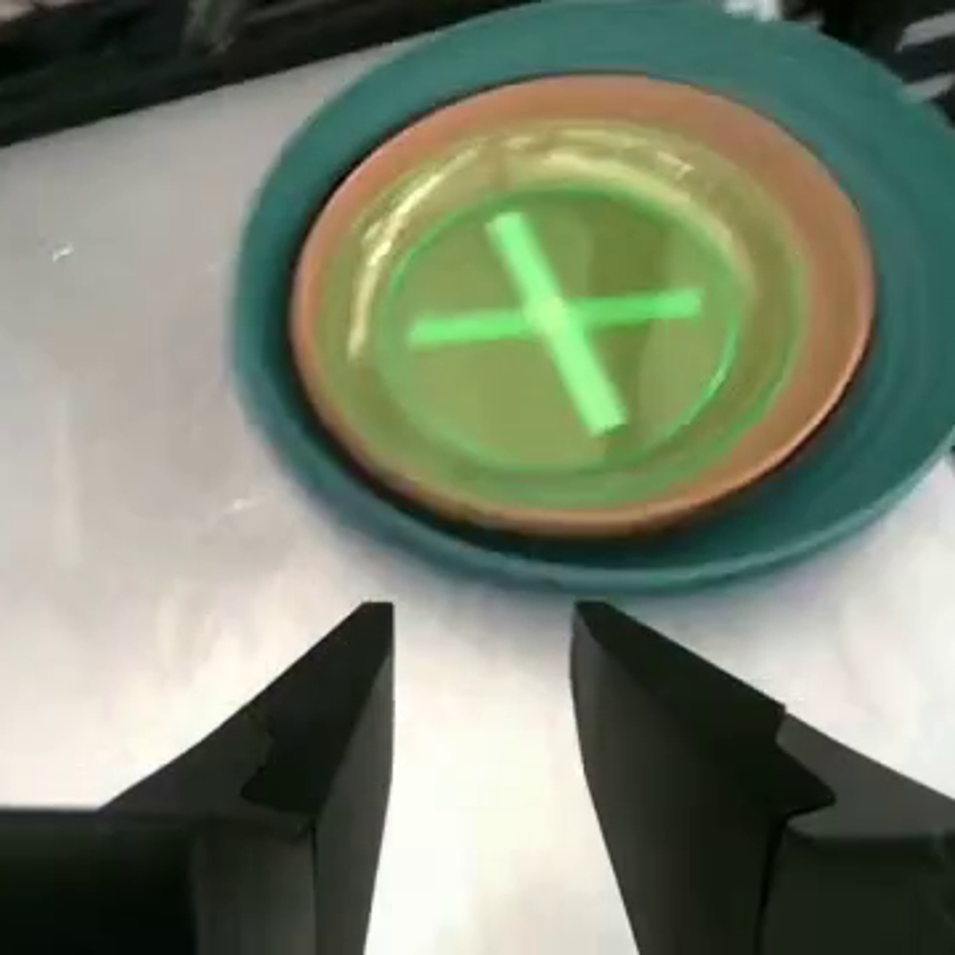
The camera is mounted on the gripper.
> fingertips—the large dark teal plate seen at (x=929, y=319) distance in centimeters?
~22.4 centimetres
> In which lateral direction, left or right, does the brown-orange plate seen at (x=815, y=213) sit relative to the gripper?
Right
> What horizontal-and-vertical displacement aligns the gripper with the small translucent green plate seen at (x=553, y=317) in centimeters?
Right 4.0 centimetres / up 1.1 centimetres
